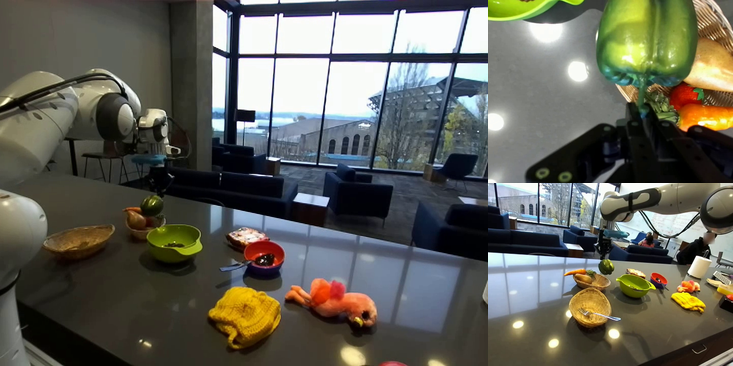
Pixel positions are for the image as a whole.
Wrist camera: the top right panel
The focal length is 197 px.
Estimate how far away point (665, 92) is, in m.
0.322
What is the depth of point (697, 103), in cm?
27.9
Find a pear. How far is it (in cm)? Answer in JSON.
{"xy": [721, 69], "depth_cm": 24.0}
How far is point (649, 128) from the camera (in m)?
0.139
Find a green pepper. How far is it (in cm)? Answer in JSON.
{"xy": [647, 40], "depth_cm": 13.5}
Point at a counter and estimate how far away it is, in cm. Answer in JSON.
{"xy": [539, 149], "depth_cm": 38.4}
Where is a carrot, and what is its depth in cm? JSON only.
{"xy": [724, 116], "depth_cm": 25.1}
